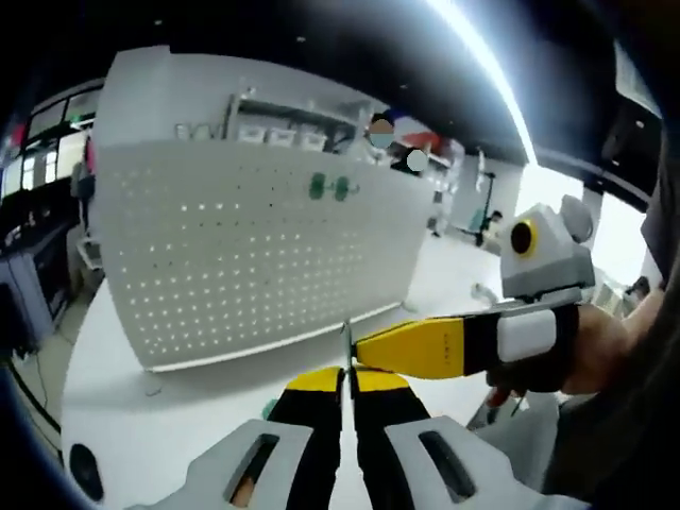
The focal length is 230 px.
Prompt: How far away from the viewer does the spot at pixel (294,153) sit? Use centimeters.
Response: roughly 30.8 cm

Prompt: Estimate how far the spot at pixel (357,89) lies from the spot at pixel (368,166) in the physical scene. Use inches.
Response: roughly 132.7 in

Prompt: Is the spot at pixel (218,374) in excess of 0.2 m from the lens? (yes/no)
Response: yes

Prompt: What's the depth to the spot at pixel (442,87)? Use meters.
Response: roughly 2.269 m

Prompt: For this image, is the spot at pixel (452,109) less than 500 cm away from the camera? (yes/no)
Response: yes

